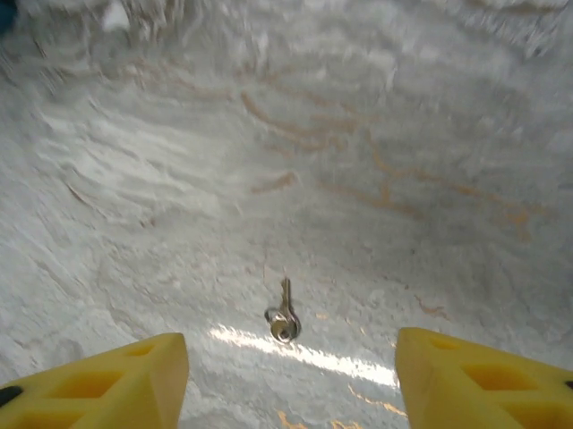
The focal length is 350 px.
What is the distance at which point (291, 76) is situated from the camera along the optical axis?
16.8 cm

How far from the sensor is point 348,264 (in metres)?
0.157

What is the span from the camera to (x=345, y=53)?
0.158m

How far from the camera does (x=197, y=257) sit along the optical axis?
0.188m

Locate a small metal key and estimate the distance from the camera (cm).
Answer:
(282,320), 16.9 cm

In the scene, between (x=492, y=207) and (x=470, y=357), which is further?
(x=492, y=207)

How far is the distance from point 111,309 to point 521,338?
0.694 ft

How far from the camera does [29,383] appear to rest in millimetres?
67

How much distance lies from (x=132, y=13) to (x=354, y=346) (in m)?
0.222

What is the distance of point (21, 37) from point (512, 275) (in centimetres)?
32.8

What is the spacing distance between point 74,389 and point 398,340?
76mm

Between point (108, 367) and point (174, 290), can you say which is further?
point (174, 290)

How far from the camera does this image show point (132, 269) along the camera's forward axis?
0.671ft

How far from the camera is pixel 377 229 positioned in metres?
0.152

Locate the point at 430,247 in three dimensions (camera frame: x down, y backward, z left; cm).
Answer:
(1.4, -14.4, -5.9)

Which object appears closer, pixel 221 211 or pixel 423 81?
pixel 423 81

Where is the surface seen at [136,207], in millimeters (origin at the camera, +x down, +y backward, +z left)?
(-4, -204, 89)

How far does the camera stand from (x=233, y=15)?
0.591ft
